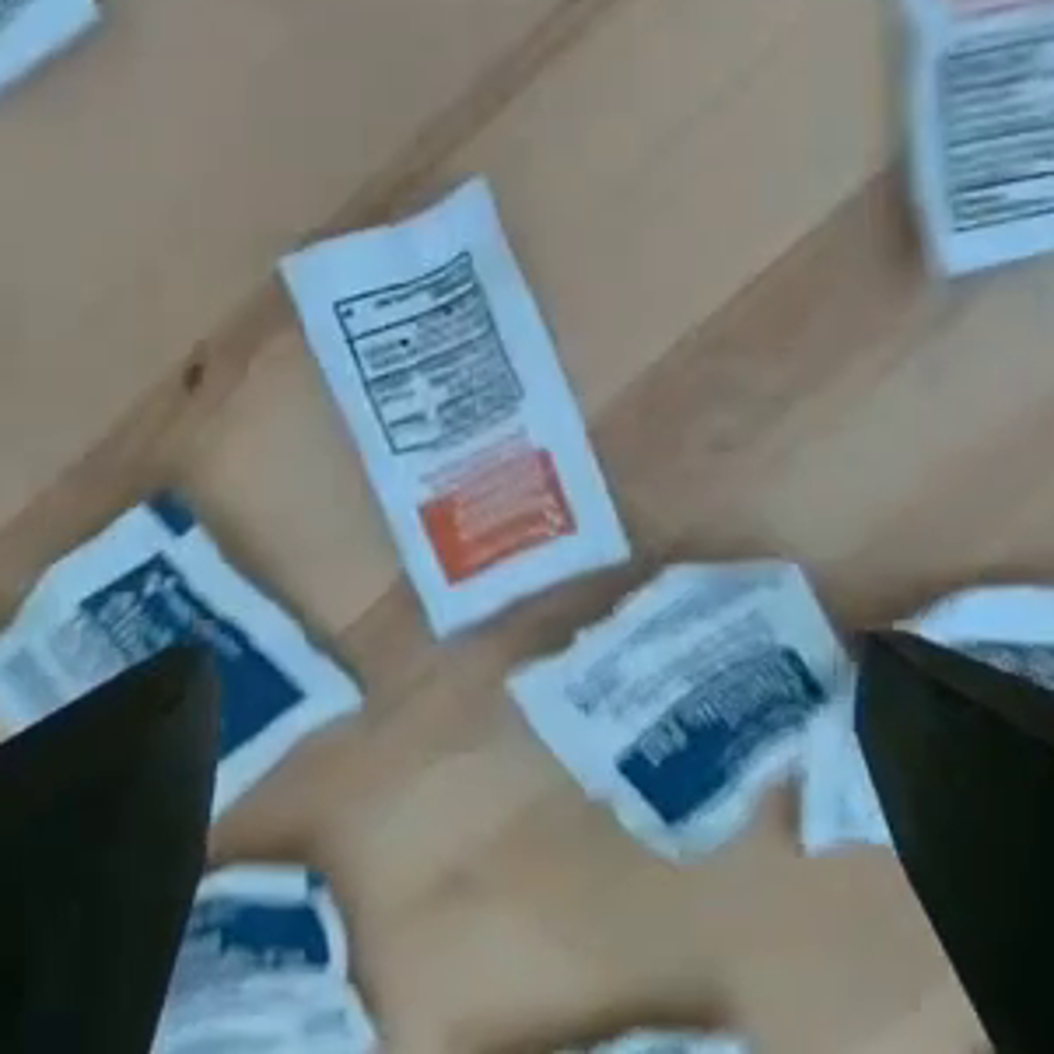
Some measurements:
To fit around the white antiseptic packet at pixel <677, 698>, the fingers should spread 4.7 cm.
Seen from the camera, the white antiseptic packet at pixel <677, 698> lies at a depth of 18.3 cm.
